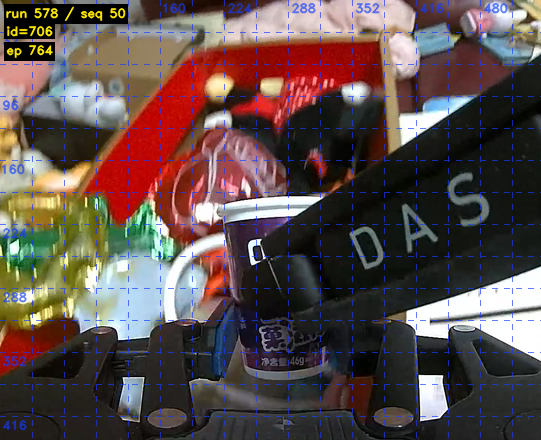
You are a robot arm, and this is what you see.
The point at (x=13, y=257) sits 28.5 centimetres from the camera.
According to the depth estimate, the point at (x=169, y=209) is 36.8 centimetres from the camera.
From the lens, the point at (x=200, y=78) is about 52.7 centimetres away.
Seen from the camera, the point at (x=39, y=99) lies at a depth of 84.2 centimetres.
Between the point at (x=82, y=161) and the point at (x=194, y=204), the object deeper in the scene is the point at (x=82, y=161).
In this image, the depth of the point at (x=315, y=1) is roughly 103.7 centimetres.
